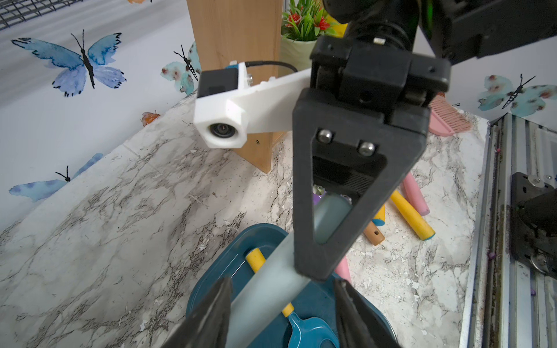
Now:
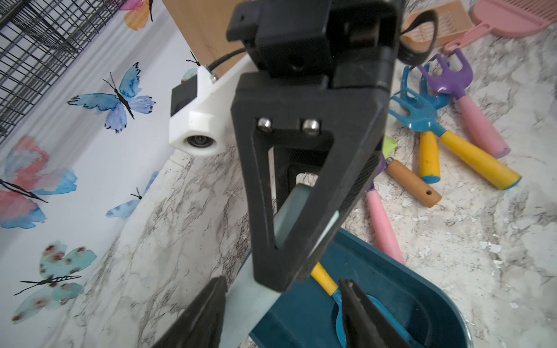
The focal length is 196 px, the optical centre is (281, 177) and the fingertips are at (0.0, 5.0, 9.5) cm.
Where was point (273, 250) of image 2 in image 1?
[316, 244]
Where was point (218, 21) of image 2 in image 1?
[240, 37]
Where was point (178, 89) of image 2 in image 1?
[210, 75]
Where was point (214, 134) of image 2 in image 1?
[242, 128]
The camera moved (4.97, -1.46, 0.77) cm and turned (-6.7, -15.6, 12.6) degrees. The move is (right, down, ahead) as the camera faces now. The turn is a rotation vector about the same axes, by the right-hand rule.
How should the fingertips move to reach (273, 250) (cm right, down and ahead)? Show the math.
Match in image 1: (316, 244)
Lens distortion: small
Without the rotation = (316, 244) rotated by (6.7, 15.6, -12.6) degrees = (386, 209)
Shift in x = 386 - 273 = 113 px
Pixels from centre = 386 - 281 = 105 px
Depth = (focal length * move right - pixels from centre * move ahead) / shift = (196 * 4.97 - 105 * 0.77) / 113 = (974.12 - 80.85) / 113 = 893.27 / 113 = 7.9 cm
Right of the camera = (x - centre x) * depth / focal length = (273 - 281) * 7.9 / 196 = -0.3 cm
Down from the camera = (y - centre y) * depth / focal length = (250 - 177) * 7.9 / 196 = 2.9 cm
From the fingertips = (right, down, depth) - fingertips = (-0.3, 2.9, 7.9) - (0.0, 5.0, 9.5) = (-0.3, -2.1, -1.6) cm
Between the fingers? no
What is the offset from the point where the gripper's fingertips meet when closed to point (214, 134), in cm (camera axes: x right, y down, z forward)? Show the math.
Match in image 1: (242, 128)
Lens distortion: small
Without the rotation = (242, 128) rotated by (6.7, 15.6, -12.6) degrees = (283, 108)
Shift in x = 283 - 214 = 69 px
Pixels from centre = 283 - 281 = 2 px
Depth = (focal length * move right - pixels from centre * move ahead) / shift = (196 * 4.97 - 2 * 0.77) / 69 = (974.12 - 1.54) / 69 = 972.58 / 69 = 14.1 cm
Right of the camera: about -4.8 cm
Down from the camera: about -2.9 cm
From the fingertips = (right, down, depth) - fingertips = (-4.8, -2.9, 14.1) - (0.0, 5.0, 9.5) = (-4.8, -7.9, 4.6) cm
Between the fingers? no
